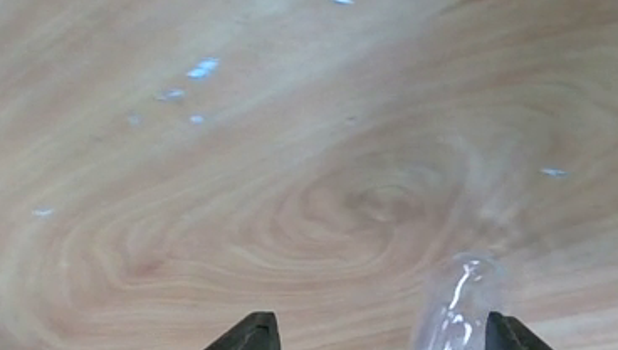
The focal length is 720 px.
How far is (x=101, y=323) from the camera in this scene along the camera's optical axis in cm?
23.3

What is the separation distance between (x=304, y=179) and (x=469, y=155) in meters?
0.040

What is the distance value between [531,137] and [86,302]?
0.151 m

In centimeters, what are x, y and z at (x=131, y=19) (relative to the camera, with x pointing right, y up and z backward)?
(-3.8, 3.3, -16.6)

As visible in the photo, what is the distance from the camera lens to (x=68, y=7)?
171 mm

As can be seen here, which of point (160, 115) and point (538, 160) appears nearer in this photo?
point (538, 160)

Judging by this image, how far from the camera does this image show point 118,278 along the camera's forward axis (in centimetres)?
21.7

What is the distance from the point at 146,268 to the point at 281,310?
0.136ft

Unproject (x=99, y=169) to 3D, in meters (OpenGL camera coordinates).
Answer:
(-0.054, 0.001, -0.195)

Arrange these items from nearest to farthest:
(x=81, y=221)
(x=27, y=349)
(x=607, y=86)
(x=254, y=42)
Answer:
(x=607, y=86) → (x=254, y=42) → (x=81, y=221) → (x=27, y=349)

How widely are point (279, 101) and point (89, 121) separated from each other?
0.055 m

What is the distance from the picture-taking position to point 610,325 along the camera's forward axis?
6.19 inches

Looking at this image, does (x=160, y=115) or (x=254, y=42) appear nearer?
(x=254, y=42)

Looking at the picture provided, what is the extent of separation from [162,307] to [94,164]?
0.160 ft

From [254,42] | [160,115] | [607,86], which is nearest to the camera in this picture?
[607,86]

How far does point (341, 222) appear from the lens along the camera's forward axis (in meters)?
0.173

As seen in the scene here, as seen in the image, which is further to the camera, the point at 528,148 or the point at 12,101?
the point at 12,101

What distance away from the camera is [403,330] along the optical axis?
0.602 ft

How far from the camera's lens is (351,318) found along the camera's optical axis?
0.620ft

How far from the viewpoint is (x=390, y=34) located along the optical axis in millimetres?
143

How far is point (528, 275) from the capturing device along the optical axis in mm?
159

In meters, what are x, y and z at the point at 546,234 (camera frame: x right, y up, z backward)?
(0.052, -0.013, -0.152)
